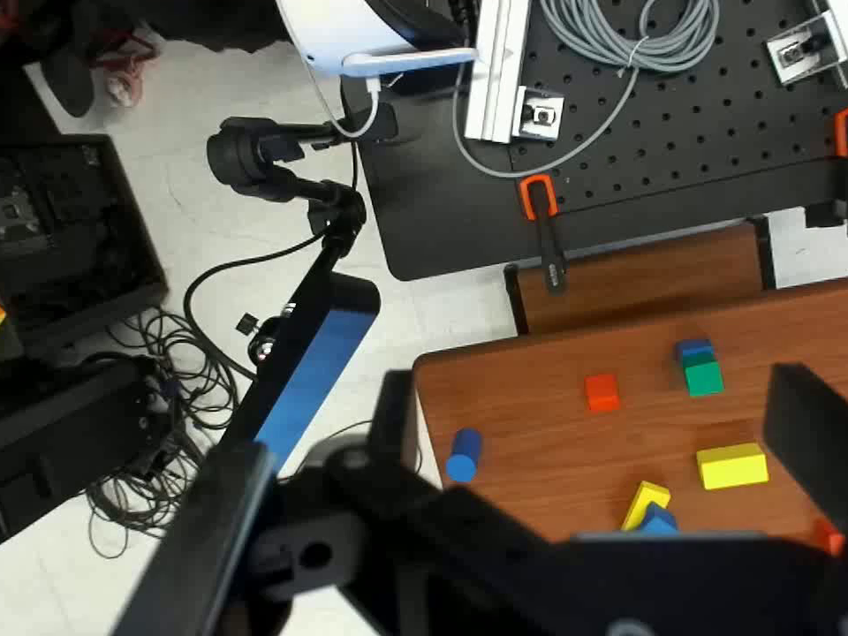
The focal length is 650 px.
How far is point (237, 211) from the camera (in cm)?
148.3
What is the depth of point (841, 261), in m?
1.370
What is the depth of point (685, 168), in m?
0.581
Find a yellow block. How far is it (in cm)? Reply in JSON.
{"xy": [734, 465], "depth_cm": 66.0}
